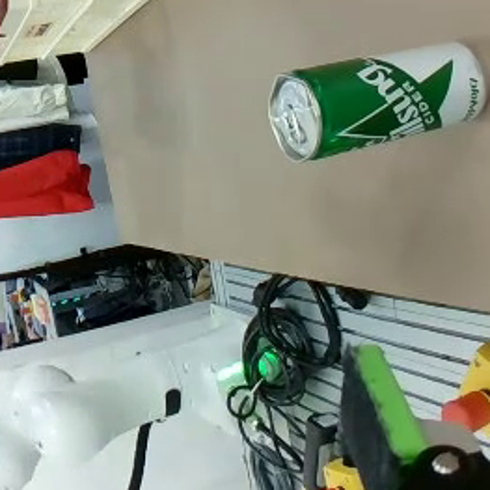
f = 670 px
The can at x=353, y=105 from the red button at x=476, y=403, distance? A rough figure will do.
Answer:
34 centimetres
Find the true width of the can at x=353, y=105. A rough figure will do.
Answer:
5 centimetres
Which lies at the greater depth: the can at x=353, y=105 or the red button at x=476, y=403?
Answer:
the red button
